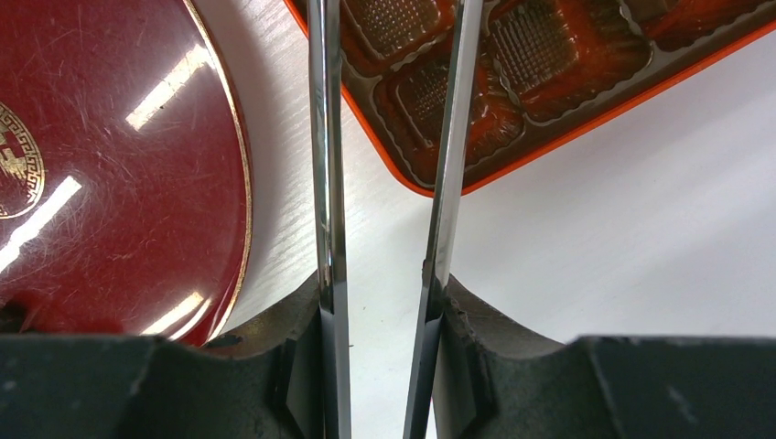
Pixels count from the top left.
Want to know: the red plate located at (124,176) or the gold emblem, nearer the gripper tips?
red plate
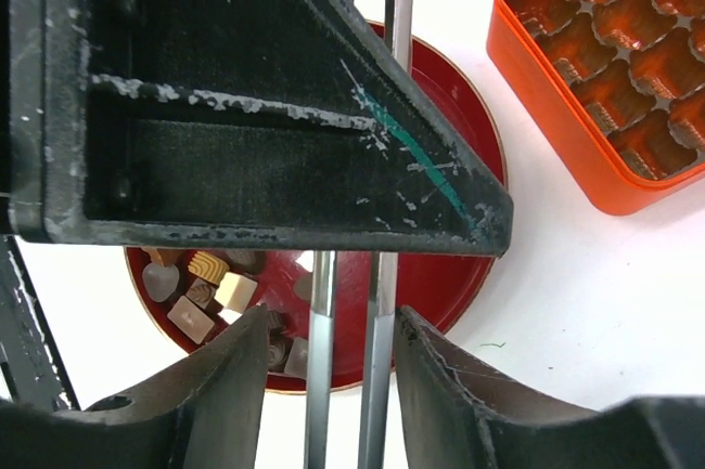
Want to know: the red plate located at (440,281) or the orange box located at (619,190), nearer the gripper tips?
red plate
